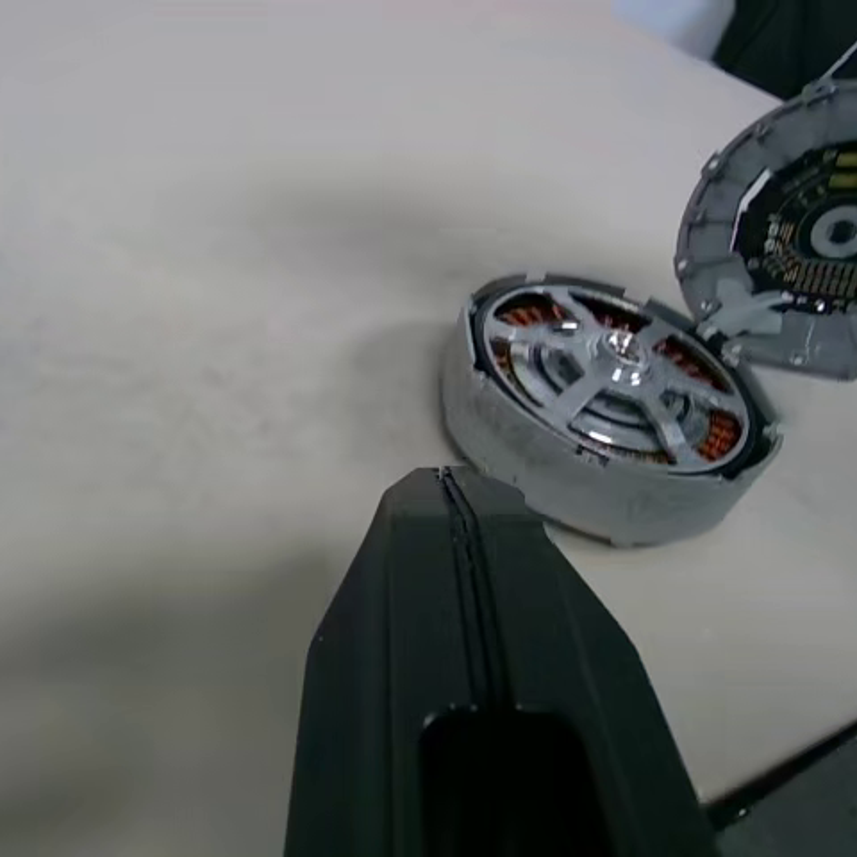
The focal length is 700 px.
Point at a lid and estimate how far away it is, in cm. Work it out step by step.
Pixel: (816, 245)
Edge pixels: (814, 84), (814, 374)
Size in the image = 374 - 84 = 290 px
Real size: about 7.5 cm
Distance from the camera = focal length * real size / size in the image = 700 * 7.5 / 290 = 18.1 cm
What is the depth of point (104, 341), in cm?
18.5
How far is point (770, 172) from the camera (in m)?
0.186
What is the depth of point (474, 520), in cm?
7.6
